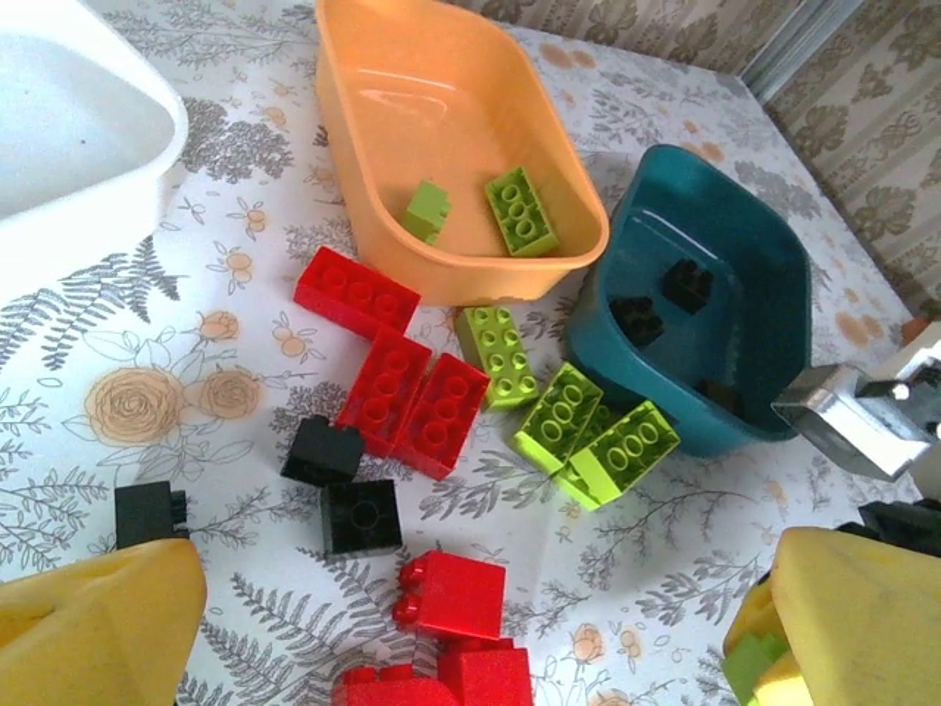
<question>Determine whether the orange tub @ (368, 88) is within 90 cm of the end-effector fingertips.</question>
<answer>yes</answer>
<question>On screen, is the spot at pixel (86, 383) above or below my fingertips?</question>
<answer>above</answer>
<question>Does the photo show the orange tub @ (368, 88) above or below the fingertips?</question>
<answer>above</answer>
